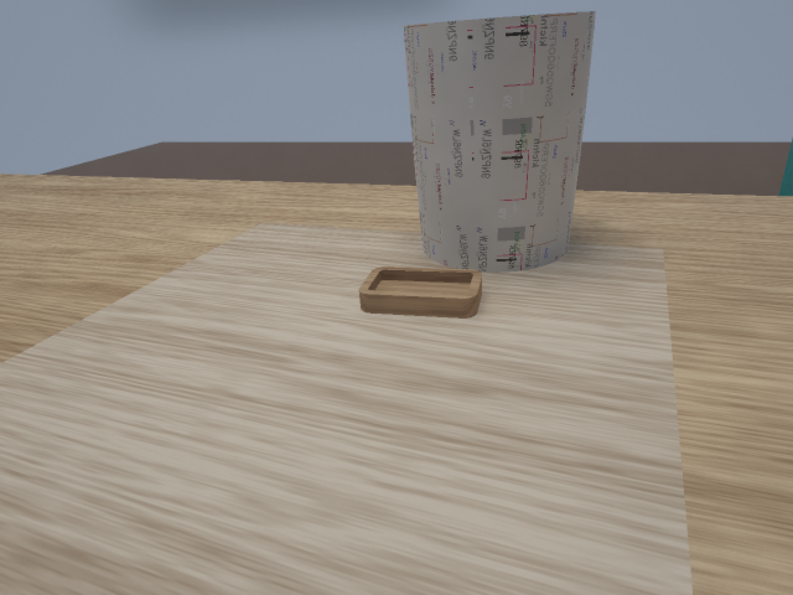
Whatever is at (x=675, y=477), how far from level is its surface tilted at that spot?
approximately 1°
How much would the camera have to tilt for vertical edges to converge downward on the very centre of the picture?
approximately 65°
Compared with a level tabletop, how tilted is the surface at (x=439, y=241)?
approximately 87°
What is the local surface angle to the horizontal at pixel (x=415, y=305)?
approximately 90°
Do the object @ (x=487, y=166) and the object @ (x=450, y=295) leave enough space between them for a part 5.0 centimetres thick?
nope
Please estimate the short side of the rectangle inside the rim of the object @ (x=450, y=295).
approximately 3.5 centimetres
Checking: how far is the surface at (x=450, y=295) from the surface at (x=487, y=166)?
approximately 9.7 centimetres
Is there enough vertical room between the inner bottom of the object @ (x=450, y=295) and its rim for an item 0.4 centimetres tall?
yep
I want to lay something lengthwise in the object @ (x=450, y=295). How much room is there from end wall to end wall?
approximately 6.7 centimetres
